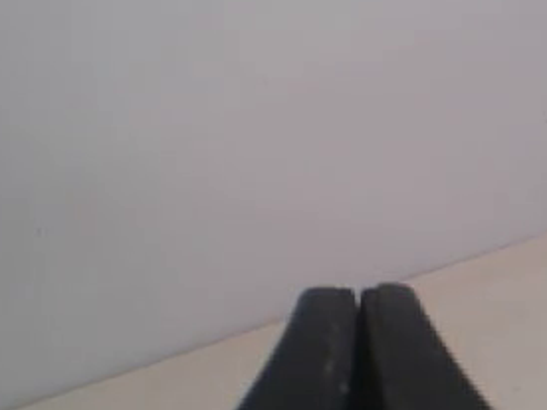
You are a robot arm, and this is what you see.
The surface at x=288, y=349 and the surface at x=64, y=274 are 65cm apart.
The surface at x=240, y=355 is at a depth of 71cm.
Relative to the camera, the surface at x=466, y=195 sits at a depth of 68cm.
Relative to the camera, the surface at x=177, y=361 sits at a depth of 74cm.
